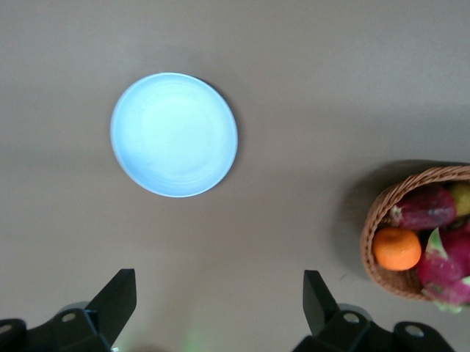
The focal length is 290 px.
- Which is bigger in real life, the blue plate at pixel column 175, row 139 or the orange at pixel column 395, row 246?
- The blue plate.
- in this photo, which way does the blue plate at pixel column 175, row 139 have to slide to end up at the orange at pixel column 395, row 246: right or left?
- Right.
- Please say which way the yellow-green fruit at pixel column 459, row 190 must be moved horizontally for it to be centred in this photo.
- Left.
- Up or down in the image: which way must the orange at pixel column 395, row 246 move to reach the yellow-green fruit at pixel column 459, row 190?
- Up.
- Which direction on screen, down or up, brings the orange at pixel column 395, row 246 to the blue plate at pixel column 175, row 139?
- Up.
